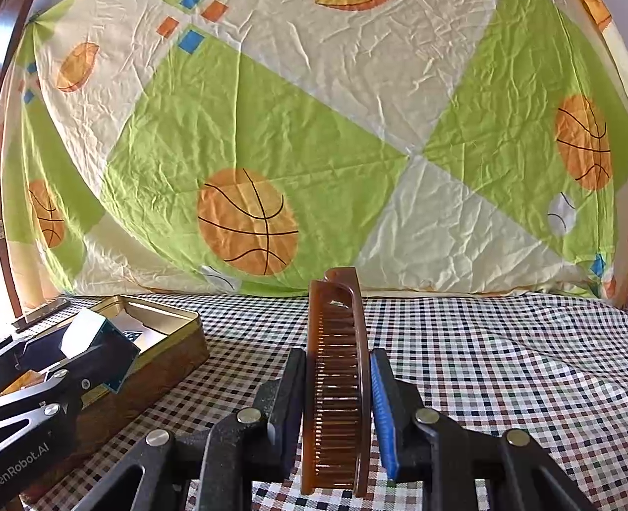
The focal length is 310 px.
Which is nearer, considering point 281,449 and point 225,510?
point 225,510

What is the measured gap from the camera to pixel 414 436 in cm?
6.8

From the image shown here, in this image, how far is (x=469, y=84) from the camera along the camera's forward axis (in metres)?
0.337

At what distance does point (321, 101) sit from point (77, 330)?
1.232 ft

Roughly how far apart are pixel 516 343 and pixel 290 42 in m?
0.487

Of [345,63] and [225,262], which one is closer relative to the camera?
[345,63]

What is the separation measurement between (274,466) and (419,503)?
0.461 feet

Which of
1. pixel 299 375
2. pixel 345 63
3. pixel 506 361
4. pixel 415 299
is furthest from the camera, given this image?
pixel 415 299

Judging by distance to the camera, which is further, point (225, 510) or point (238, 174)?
point (238, 174)

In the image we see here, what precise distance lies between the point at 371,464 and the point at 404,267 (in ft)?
0.951

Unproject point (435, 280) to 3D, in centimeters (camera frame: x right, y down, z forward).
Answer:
(17.4, 3.5, 41.4)

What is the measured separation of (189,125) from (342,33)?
0.257m

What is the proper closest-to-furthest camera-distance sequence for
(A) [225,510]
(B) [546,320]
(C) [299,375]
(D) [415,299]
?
1. (A) [225,510]
2. (C) [299,375]
3. (B) [546,320]
4. (D) [415,299]

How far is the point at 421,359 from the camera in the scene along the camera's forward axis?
0.948 feet

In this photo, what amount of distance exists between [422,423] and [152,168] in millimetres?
496

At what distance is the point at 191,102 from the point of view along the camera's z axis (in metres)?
0.393

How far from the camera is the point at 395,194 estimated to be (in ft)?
1.281

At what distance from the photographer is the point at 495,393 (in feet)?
0.714

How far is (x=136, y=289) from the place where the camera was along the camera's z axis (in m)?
0.523

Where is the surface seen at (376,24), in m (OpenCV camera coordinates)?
(0.081, -0.333, 0.336)

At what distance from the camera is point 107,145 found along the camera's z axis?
0.425 m

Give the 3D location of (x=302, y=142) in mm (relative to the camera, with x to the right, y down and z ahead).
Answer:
(-17, -152, 391)

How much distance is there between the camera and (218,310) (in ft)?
1.440
